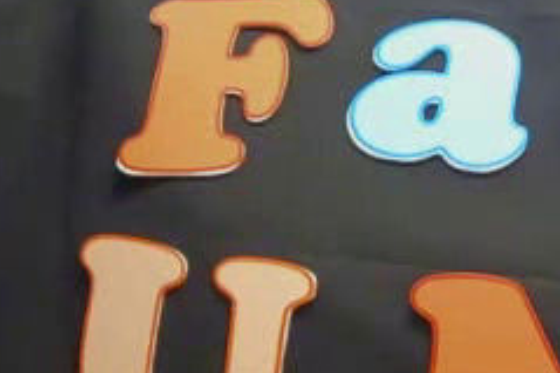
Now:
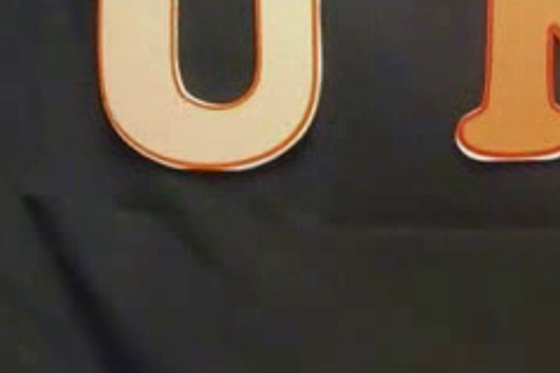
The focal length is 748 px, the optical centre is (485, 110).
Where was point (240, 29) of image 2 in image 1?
[212, 358]
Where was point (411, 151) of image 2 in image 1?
out of view
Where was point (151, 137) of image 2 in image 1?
out of view
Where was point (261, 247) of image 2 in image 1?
out of view
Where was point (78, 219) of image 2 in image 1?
out of view
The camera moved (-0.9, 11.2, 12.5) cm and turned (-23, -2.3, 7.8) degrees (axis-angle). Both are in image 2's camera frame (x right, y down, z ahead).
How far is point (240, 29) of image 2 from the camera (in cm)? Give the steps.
In image 1: (212, 358)
Lens distortion: too large to triangulate
Depth by eye: about 68.2 cm
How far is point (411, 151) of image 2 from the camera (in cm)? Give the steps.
In image 1: out of view, so can't triangulate
Depth by eye: about 66.8 cm
